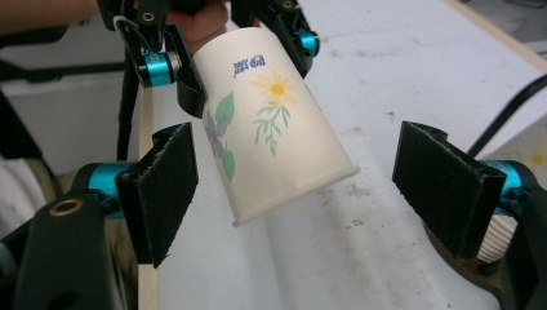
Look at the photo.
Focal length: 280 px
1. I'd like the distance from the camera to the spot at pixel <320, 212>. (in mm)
Approximately 239 mm.
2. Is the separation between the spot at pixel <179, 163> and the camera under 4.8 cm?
no
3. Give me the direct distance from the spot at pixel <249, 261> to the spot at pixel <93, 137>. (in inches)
Best guess: 47.5 in.
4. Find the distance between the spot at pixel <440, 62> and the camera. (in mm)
Depth: 383 mm.
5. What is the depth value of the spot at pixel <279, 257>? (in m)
I'd estimate 0.215 m.
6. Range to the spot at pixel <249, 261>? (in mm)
Roughly 212 mm from the viewpoint.
